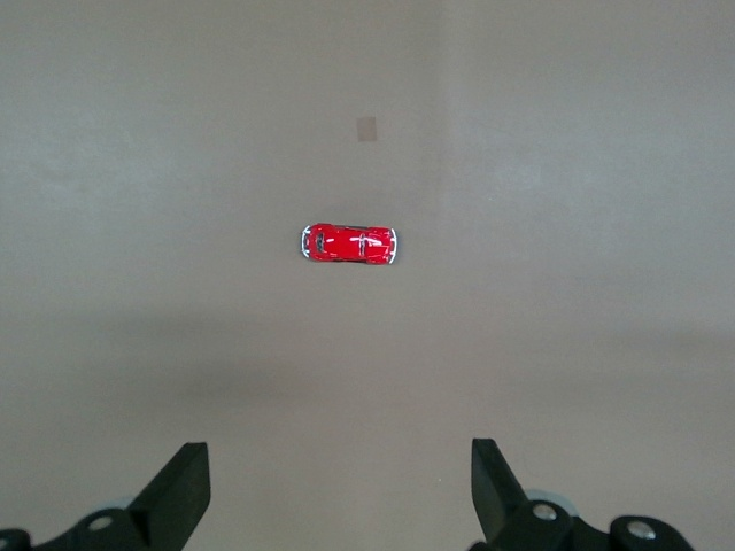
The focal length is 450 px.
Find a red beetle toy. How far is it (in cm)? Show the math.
Pixel: (348, 243)
Opposite edges: (301, 240), (396, 246)
Size in pixels = √((396 - 301)² + (246 - 240)²) = 95 px
Actual size ≈ 11.9 cm
Distance from the camera = focal length × actual size / size in pixels = 450 × 11.9 / 95 = 56.4 cm
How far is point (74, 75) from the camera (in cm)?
53.8
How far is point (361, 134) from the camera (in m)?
0.55
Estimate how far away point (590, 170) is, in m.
0.56
